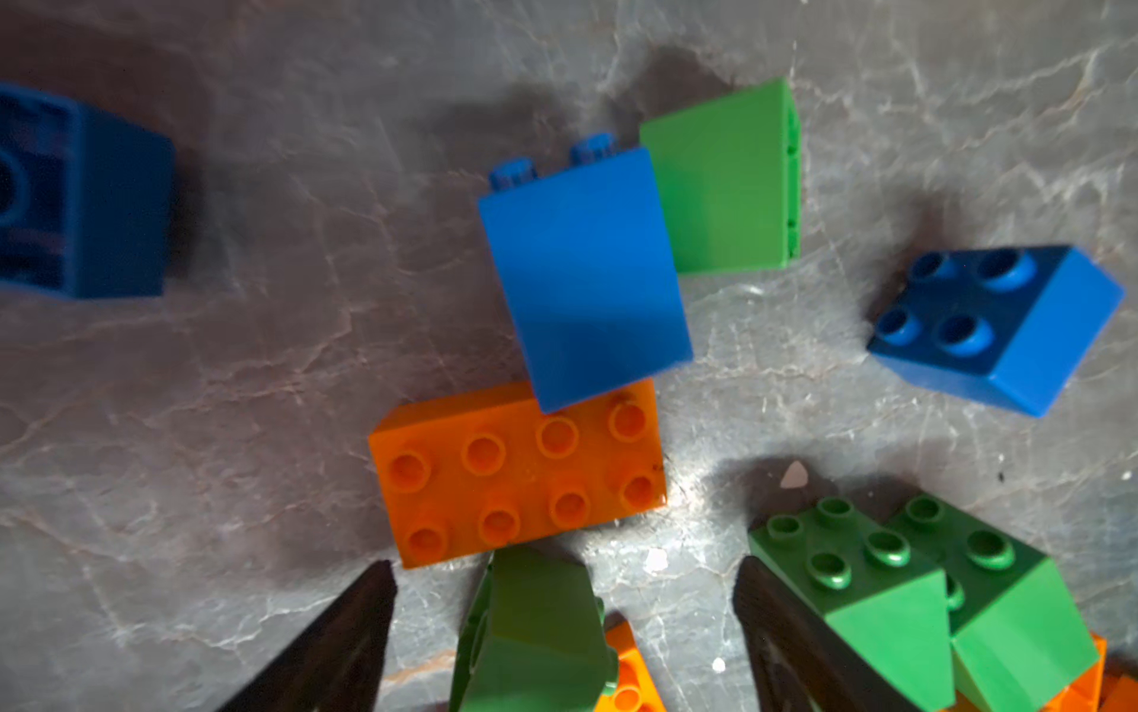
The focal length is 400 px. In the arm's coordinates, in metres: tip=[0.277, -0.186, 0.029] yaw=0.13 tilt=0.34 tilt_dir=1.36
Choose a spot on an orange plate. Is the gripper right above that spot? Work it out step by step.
Orange plate: at (517, 469)
Going straight down, the gripper lands at: (552, 529)
Offset right in the picture: about -0.010 m
Offset up in the picture: about 0.027 m
Picture right, in the arm's axes = (cos(yaw), sin(yaw)) = (cos(0.13), sin(0.13)) = (0.992, 0.130)
Picture up, in the arm's axes = (-sin(yaw), cos(yaw)) = (-0.130, 0.992)
Move = offset right * picture right + offset up * picture up = -0.010 * (0.992, 0.130) + 0.027 * (-0.130, 0.992) = (-0.013, 0.025) m
Goal = tip + move = (0.277, -0.186) + (-0.013, 0.025) = (0.264, -0.161) m
Distance to move = sqrt((-0.013)^2 + 0.025^2) = 0.028 m
Lined up (within 0.02 m)? 0.028 >= 0.02, so no
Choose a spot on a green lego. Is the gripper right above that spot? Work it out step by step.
Green lego: at (535, 629)
Going straight down, the gripper lands at: (552, 529)
Offset right in the picture: about -0.007 m
Offset up in the picture: about -0.007 m
Picture right, in the arm's axes = (cos(yaw), sin(yaw)) = (cos(0.13), sin(0.13)) = (0.992, 0.130)
Picture up, in the arm's axes = (-sin(yaw), cos(yaw)) = (-0.130, 0.992)
Move = offset right * picture right + offset up * picture up = -0.007 * (0.992, 0.130) + (-0.007) * (-0.130, 0.992) = (-0.006, -0.008) m
Goal = tip + move = (0.277, -0.186) + (-0.006, -0.008) = (0.271, -0.194) m
Distance to move = sqrt((-0.006)^2 + (-0.008)^2) = 0.010 m
Lined up (within 0.02 m)? 0.010 < 0.02, so yes
